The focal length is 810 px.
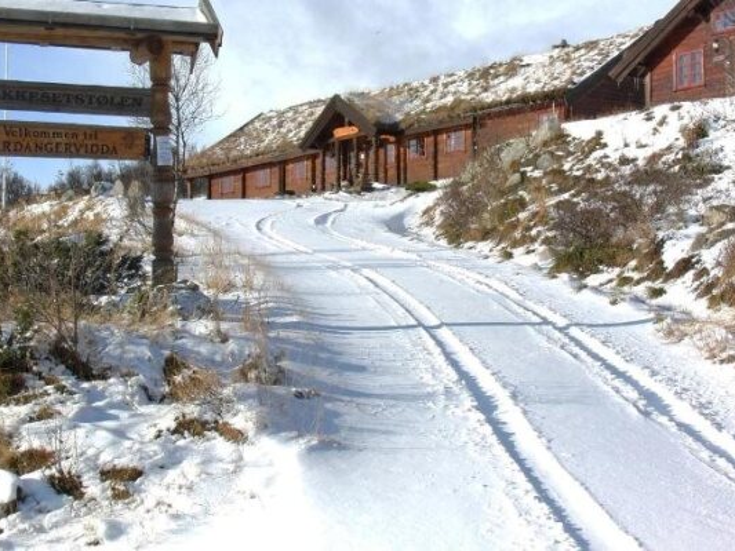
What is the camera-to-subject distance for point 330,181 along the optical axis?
40265mm

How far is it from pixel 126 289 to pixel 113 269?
94cm

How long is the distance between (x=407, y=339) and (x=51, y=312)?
139 inches

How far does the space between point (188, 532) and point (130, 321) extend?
11.5 feet

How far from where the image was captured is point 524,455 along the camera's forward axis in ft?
18.3

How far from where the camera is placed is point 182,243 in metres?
16.1

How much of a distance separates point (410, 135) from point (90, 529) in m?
31.5

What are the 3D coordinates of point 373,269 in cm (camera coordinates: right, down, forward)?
(9, -10, 1346)

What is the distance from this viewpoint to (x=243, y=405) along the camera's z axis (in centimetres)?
624

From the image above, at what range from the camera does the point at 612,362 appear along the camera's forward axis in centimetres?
794

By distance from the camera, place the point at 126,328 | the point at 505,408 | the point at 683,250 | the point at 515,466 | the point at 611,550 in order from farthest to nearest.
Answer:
the point at 683,250 → the point at 126,328 → the point at 505,408 → the point at 515,466 → the point at 611,550

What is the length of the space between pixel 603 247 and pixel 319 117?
2643 cm

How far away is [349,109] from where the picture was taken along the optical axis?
36.0m

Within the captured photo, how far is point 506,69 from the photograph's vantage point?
34.3m

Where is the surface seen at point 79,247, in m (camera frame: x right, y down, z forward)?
(-2.75, -0.27, 7.86)

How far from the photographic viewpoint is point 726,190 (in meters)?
14.1

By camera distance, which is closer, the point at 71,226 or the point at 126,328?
the point at 126,328

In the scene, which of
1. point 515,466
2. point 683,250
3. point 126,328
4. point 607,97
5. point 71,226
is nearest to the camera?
point 515,466

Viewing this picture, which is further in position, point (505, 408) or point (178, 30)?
point (178, 30)

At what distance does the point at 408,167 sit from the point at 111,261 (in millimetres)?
26942

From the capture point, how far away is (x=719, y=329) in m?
9.01

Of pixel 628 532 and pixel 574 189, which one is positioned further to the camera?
pixel 574 189

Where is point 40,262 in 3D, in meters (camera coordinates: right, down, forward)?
(-3.07, -0.12, 7.75)
